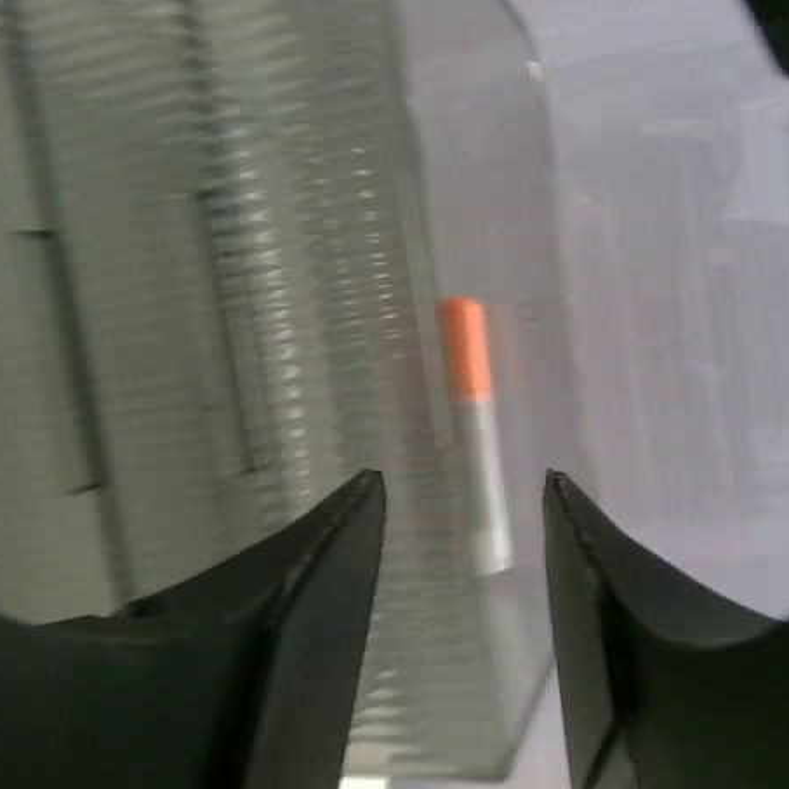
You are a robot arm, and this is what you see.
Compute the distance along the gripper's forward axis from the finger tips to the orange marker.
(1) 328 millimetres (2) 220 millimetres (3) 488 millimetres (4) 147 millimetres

4

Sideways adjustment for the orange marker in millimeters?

Left: 8 millimetres.

